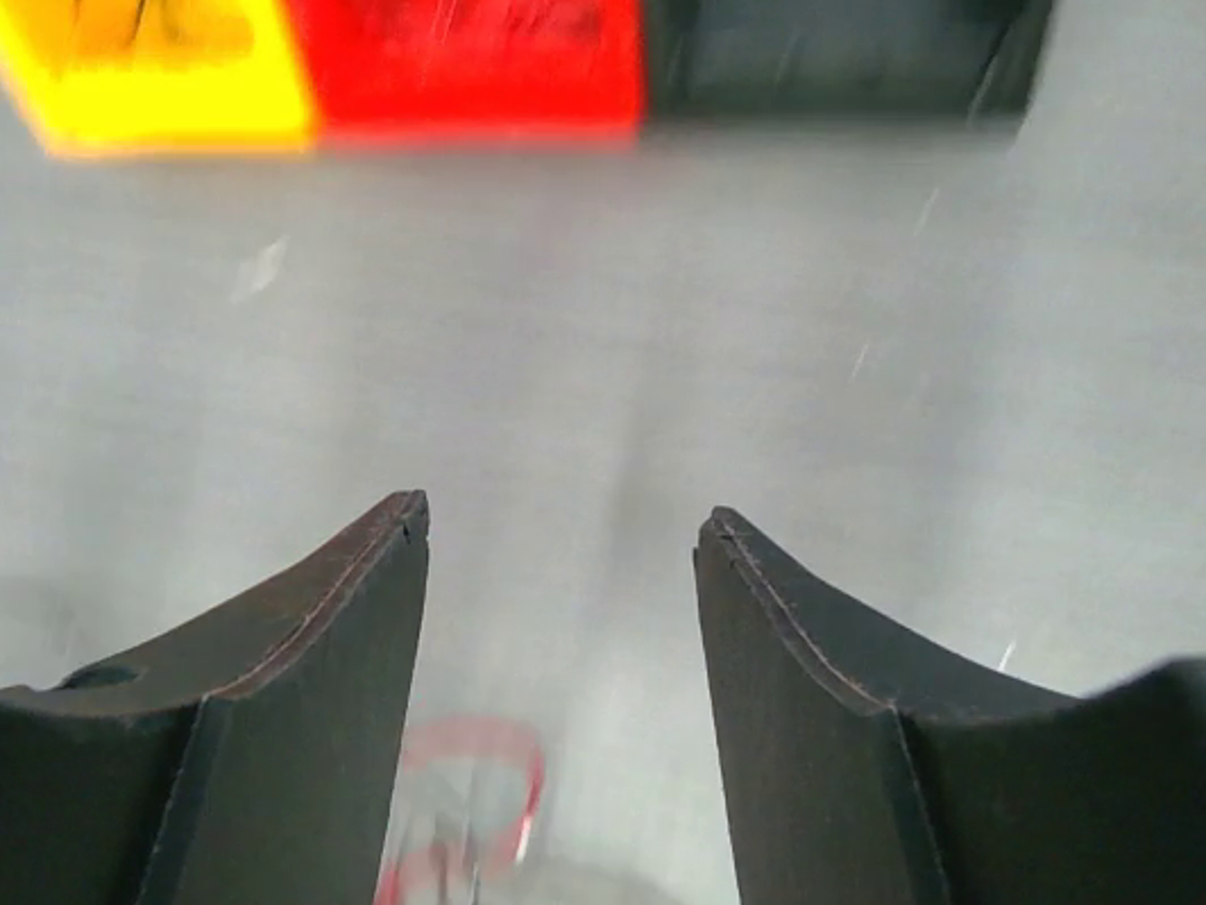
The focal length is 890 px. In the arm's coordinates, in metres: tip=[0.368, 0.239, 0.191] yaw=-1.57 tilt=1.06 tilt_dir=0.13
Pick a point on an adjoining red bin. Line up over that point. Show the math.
Adjoining red bin: at (463, 3)
Going straight down, the gripper lands at: (674, 549)
Offset right in the image ≈ -0.077 m
Offset up in the image ≈ 0.209 m
Image right, in the arm's axes = (cos(yaw), sin(yaw)) = (cos(-1.57), sin(-1.57)) = (0.001, -1.000)
Image up, in the arm's axes = (-sin(yaw), cos(yaw)) = (1.000, 0.001)
Move = offset right × image right + offset up × image up = -0.077 × (0.001, -1.000) + 0.209 × (1.000, 0.001) = (0.209, 0.077) m
Target = tip + move = (0.368, 0.239) + (0.209, 0.077) = (0.577, 0.316) m
Length of the move = √(0.209² + 0.077²) = 0.223 m
Already lined up (within 0.02 m)? 0.223 ≥ 0.02, so no
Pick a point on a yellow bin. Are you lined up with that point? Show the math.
Yellow bin: at (121, 3)
Going straight down, the gripper lands at: (674, 549)
Offset right in the image ≈ -0.220 m
Offset up in the image ≈ 0.220 m
Image right, in the arm's axes = (cos(yaw), sin(yaw)) = (cos(-1.57), sin(-1.57)) = (0.001, -1.000)
Image up, in the arm's axes = (-sin(yaw), cos(yaw)) = (1.000, 0.001)
Move = offset right × image right + offset up × image up = -0.220 × (0.001, -1.000) + 0.220 × (1.000, 0.001) = (0.220, 0.220) m
Target = tip + move = (0.368, 0.239) + (0.220, 0.220) = (0.588, 0.459) m
Length of the move = √(0.220² + 0.220²) = 0.311 m
Lined up (within 0.02 m)? 0.311 ≥ 0.02, so no
